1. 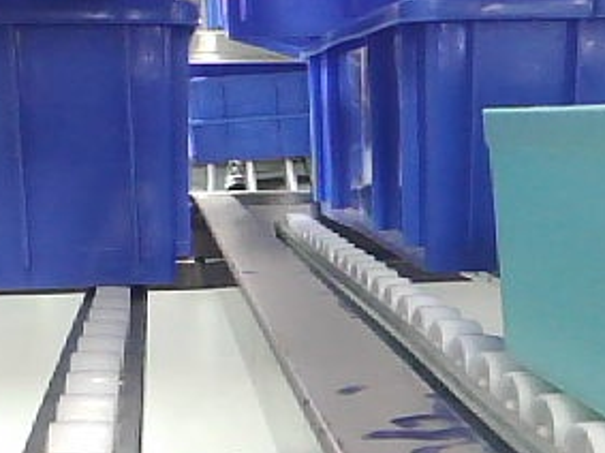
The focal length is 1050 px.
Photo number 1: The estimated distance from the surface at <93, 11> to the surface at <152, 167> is 0.095 metres.
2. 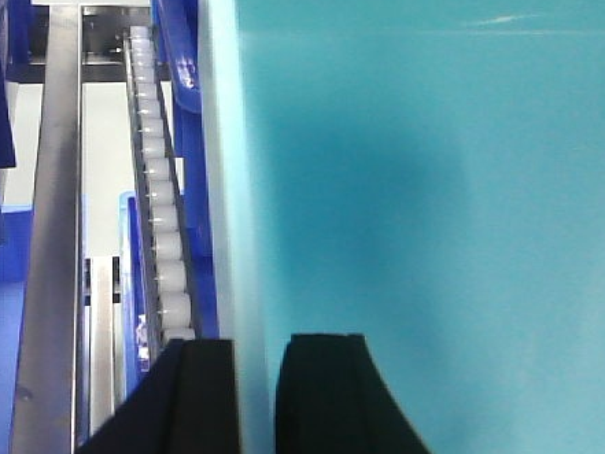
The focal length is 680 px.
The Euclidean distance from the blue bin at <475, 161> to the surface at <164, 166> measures 0.469 metres.
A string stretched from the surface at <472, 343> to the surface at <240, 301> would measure 0.119 metres.
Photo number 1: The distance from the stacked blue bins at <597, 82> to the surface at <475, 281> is 0.143 metres.
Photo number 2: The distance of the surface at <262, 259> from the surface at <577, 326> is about 0.098 metres.
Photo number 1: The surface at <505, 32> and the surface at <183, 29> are 0.195 metres apart.
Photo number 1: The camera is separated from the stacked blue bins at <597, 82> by 0.664 metres.
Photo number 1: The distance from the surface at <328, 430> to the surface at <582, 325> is 0.103 metres.
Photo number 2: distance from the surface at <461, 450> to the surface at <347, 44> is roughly 0.133 metres
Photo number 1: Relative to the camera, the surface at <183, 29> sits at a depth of 0.615 metres.
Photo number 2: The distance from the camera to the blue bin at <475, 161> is 0.220 metres.
